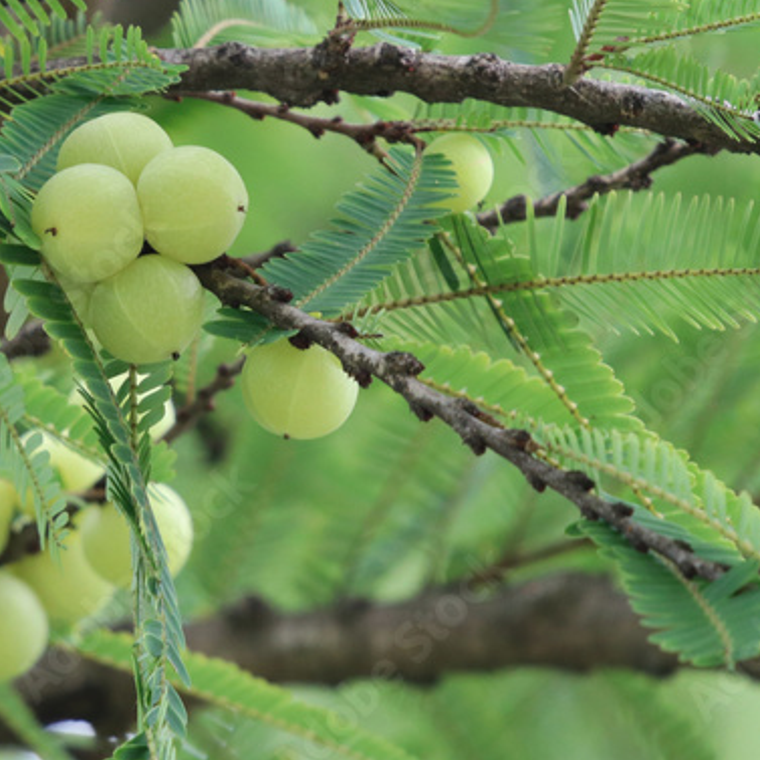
**Question:** Please report the distance between the lens and the round green fruit at [297, 390]. I need it in m. Roughly is fine. Number only.
**Answer:** 0.38

**Question:** How far is the spot at pixel [631, 248] from where the picture was taken in m? Roughly is fine. Number only.
**Answer:** 0.39

**Question:** Depth-wise, how much farther is the spot at pixel [436, 515] than the spot at pixel [341, 279] in m? Roughly is fine. Number only.
**Answer:** 0.32

**Question:** What is the Euclidean distance between the small twig at [468, 426] and the round green fruit at [297, 390] in m? Roughly is fine. Number only.
**Answer:** 0.04

**Question:** What is the depth value of the small twig at [468, 426] in m? Roughly is fine. Number only.
**Answer:** 0.36

**Question:** How much is the distance from the spot at pixel [134, 273] to the spot at pixel [631, 248] in m? Roughly is fine. Number only.
**Answer:** 0.09

**Question:** How far off is the spot at pixel [134, 273] from whoever took this picture in m? Roughly is fine. Number only.
**Answer:** 0.37

